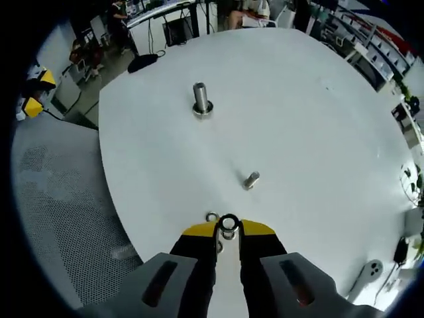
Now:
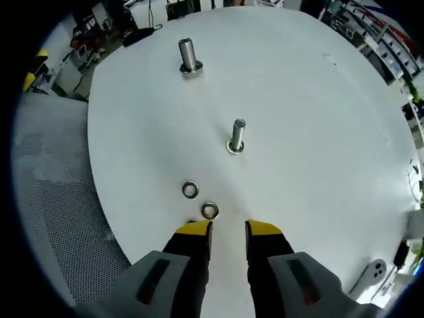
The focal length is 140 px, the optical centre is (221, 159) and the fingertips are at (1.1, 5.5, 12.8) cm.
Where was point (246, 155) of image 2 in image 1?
[258, 189]
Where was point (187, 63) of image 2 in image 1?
[200, 106]
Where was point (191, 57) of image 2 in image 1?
[204, 101]
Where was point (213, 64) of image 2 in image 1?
[222, 100]
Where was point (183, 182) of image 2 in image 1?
[206, 213]
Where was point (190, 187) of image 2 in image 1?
[212, 216]
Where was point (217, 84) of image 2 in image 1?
[227, 124]
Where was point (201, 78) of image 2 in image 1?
[212, 118]
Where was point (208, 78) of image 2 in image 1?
[218, 117]
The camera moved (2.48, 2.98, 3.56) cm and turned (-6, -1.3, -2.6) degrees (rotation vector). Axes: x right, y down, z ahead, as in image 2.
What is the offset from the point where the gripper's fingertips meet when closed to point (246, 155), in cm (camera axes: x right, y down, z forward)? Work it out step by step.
Same point in image 1: (258, 189)
Lens distortion: small
Without the rotation = (258, 189) rotated by (6, 1.3, 2.6) degrees = (260, 176)
Shift in y = 176 - 155 = 21 px
Pixels from centre = 176 - 159 = 17 px
Depth = (focal length * move down - pixels from centre * move ahead) / shift = (140 * 2.98 - 17 * 3.56) / 21 = (417.2 - 60.52) / 21 = 356.68 / 21 = 17.0 cm
Right of the camera = (x - centre x) * depth / focal length = (246 - 221) * 17.0 / 140 = 3.0 cm
Down from the camera = (y - centre y) * depth / focal length = (155 - 159) * 17.0 / 140 = -0.5 cm
Offset = (right, down, depth) - fingertips = (3.0, -0.5, 17.0) - (1.1, 5.5, 12.8) = (1.9, -6.0, 4.2) cm
Is that point where the fingertips would close? no
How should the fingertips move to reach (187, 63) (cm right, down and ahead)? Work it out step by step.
Same point in image 1: (200, 106)
Lens distortion: too large to triangulate
Depth: about 17.0 cm
Right of the camera: about -5.1 cm
Down from the camera: about -14.4 cm
Offset = (right, down, depth) - fingertips = (-5.1, -14.4, 17.0) - (1.1, 5.5, 12.8) = (-6.2, -19.9, 4.2) cm
Is that point where the fingertips would close? no
